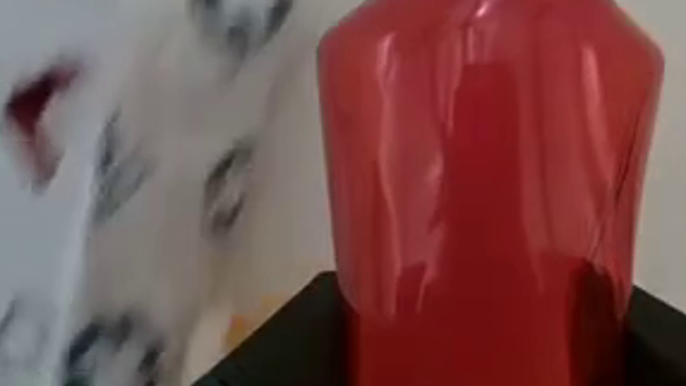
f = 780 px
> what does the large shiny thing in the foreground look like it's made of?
it looks like smooth, glossy plastic.
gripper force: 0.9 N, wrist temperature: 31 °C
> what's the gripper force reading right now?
the gripper force is reading 0.9 N.
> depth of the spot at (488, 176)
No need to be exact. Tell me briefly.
It's roughly 8 cm from the lens.
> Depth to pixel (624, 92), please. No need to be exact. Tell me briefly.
Roughly 8 cm.
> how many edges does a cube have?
twelve edges
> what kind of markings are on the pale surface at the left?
blurry dark grey blotches
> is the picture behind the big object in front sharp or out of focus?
blurry, out of focus
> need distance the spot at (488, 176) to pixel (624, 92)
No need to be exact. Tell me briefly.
Roughly 2 cm in a straight line.
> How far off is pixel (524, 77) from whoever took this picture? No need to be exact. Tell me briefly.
It's about 8 cm away.
